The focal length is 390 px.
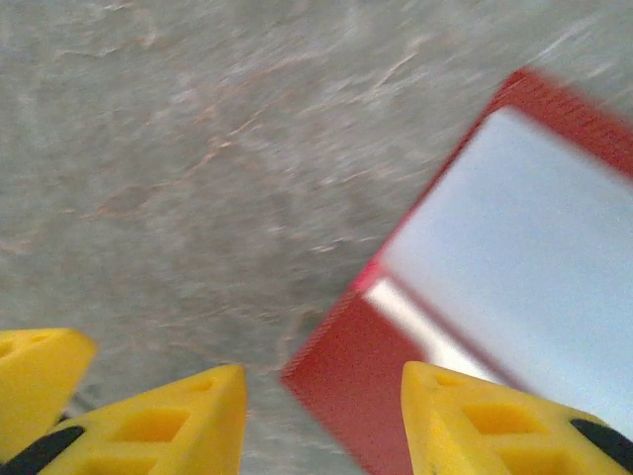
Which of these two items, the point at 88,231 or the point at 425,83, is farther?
the point at 88,231

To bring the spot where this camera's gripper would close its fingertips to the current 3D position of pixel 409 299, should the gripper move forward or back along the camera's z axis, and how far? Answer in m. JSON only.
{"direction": "forward", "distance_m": 0.064}

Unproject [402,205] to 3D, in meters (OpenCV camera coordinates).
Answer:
(0.032, -0.011, 0.151)

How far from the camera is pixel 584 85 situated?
11.3cm

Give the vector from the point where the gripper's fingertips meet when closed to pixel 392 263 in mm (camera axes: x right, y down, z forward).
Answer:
(29, -23, 64)

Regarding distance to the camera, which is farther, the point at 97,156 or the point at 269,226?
the point at 97,156

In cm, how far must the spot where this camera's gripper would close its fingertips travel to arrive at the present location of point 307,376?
10.9

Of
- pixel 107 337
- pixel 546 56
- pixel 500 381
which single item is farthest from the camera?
pixel 107 337

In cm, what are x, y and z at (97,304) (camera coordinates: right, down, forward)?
(-17.3, 5.4, 29.8)

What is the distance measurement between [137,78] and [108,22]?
1.43 inches

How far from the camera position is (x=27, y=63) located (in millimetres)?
266

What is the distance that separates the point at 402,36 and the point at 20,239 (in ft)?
1.21

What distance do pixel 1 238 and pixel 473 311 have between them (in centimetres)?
42.3

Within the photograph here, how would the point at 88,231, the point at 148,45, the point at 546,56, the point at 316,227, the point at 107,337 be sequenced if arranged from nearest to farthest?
the point at 546,56 < the point at 316,227 < the point at 148,45 < the point at 88,231 < the point at 107,337

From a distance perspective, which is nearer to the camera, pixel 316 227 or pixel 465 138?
pixel 465 138

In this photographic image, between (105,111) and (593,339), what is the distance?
270 millimetres

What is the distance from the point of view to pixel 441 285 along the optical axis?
14.9cm

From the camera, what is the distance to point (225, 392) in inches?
3.01

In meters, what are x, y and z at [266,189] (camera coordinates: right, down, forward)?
(-0.026, -0.021, 0.184)

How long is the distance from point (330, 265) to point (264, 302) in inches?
1.92

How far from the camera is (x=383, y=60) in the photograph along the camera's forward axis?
0.14m

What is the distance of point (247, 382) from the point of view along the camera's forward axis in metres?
0.23

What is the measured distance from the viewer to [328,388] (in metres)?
0.19

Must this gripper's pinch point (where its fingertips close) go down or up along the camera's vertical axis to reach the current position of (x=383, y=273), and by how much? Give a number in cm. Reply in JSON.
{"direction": "up", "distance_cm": 1.9}

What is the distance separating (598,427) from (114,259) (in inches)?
11.08

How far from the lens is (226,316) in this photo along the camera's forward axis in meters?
0.22

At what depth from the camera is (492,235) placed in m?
0.13
